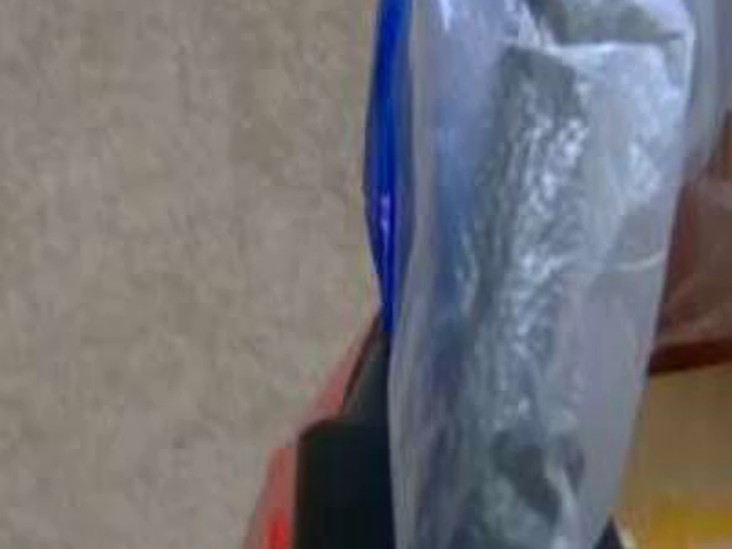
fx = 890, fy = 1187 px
Prompt: Need depth of pixel <252, 327> from the camera. Reply in plain English.
Response: I'd estimate 0.502 m.

Prompt: Report the depth value at pixel <70, 214>. Reply in plain English.
Response: Depth: 0.507 m.

Prompt: Work out how far pixel <196, 104> is from the camera's viewpoint. Reply in plain English.
Response: About 0.554 m.

Prompt: Verify: pixel <159, 186> has smaller depth from the camera than pixel <17, 538>. Write 1 for yes and 0 for no.
Response: 0

Prompt: Along the viewing direction, how far away is pixel <104, 185>? Reply in plain English.
Response: About 0.518 m.

Prompt: How far off is pixel <104, 185> from pixel <159, 186>? Reply in plain English.
Response: approx 0.031 m

Prompt: What's the distance to pixel <271, 170> from the camera position? Reply in plain English.
Response: 0.547 m.

Prompt: What's the spatial distance between pixel <196, 104> and pixel <17, 538>? Reply in plain English.
Response: About 0.226 m.

